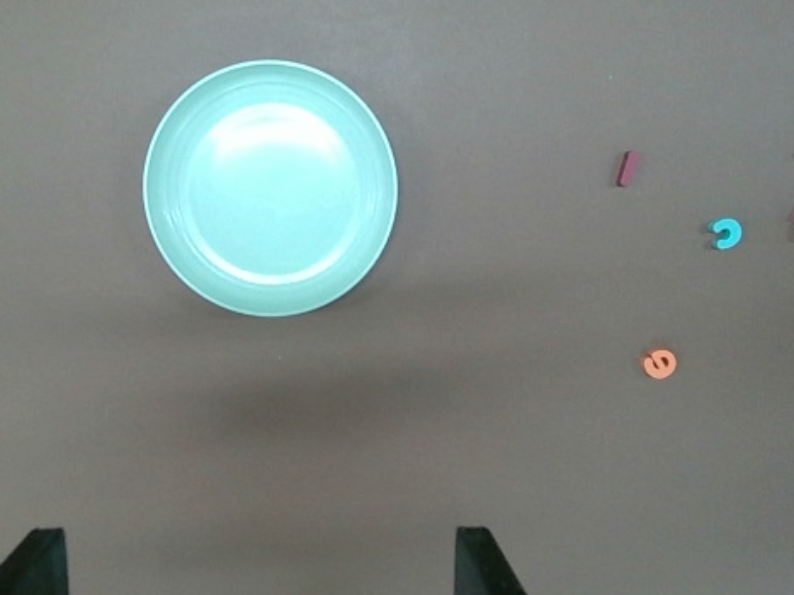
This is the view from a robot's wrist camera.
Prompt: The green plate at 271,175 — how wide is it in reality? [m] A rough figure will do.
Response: 0.20m

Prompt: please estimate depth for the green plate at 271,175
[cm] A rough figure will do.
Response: Roughly 53cm from the viewpoint.

